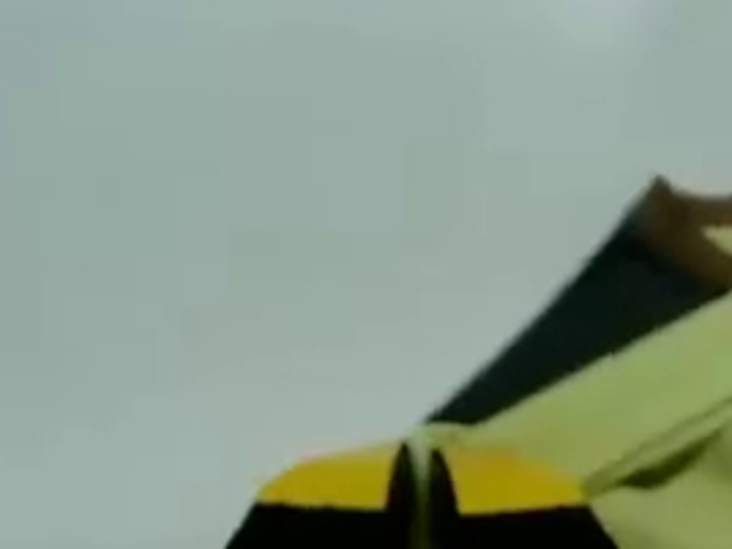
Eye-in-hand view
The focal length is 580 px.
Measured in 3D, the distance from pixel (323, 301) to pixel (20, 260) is 9.6 centimetres.
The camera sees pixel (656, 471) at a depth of 12.0 centimetres.
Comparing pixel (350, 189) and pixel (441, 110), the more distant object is pixel (441, 110).
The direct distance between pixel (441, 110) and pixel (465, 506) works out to 17.9 centimetres.
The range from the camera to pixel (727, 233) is 19.1 centimetres.
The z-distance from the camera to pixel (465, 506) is 9.0 centimetres.
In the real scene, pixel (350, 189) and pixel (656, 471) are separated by 12.9 centimetres, point to point.
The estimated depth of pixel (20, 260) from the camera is 15.8 centimetres.
